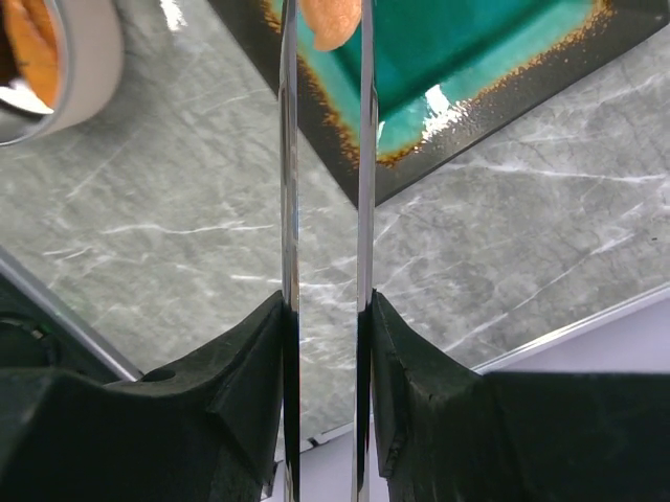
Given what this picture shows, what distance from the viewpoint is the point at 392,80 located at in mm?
251

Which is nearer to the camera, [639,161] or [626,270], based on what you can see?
[639,161]

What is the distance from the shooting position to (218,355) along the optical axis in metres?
0.087

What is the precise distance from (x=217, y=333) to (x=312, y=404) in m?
0.117

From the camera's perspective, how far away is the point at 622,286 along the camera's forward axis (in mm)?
327

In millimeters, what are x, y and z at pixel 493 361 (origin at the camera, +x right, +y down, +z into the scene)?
(135, 101, 366)

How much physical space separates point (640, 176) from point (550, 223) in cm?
6.6

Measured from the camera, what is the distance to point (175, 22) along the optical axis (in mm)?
248

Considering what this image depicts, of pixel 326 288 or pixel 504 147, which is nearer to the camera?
pixel 504 147

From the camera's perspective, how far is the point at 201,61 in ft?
0.844

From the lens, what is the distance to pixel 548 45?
0.236 metres

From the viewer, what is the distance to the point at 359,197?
27.2 cm

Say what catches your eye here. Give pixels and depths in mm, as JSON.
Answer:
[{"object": "teal tray", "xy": [471, 63], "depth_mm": 245}]

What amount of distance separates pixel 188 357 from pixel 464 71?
232 millimetres

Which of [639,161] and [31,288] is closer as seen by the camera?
[639,161]

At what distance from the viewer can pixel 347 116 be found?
0.839ft

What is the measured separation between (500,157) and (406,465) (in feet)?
0.844

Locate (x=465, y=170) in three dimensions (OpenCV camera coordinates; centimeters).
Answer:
(8.6, -5.4, 28.7)
